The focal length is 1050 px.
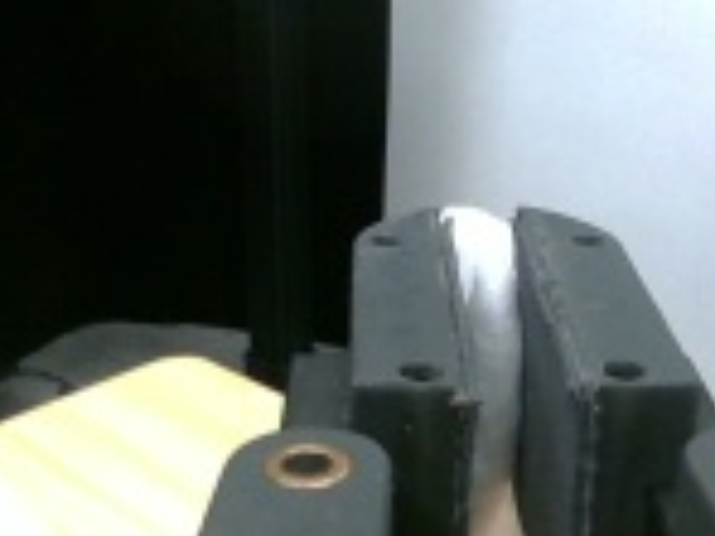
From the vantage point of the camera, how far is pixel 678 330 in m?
1.624

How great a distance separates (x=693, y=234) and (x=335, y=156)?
1.807ft

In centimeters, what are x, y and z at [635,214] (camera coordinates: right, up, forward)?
(43.2, 8.3, 161.3)

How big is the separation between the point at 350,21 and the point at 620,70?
41.1 centimetres

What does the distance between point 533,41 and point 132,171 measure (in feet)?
2.216

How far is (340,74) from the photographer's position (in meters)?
1.559

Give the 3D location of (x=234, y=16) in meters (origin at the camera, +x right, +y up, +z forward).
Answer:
(-0.192, 0.396, 1.647)

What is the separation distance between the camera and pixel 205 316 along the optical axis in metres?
1.840

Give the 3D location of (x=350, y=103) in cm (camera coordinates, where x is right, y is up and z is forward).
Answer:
(-0.9, 24.7, 157.0)

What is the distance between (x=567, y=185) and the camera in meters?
1.682

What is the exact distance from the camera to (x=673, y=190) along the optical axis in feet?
5.096

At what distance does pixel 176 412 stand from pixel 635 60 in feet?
3.614

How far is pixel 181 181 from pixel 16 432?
3.807 ft

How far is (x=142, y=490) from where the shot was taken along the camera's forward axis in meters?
0.568

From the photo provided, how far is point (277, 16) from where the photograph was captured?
1.529 metres

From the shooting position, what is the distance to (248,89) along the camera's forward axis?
160.0 centimetres

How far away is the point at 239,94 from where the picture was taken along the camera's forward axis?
162.2cm
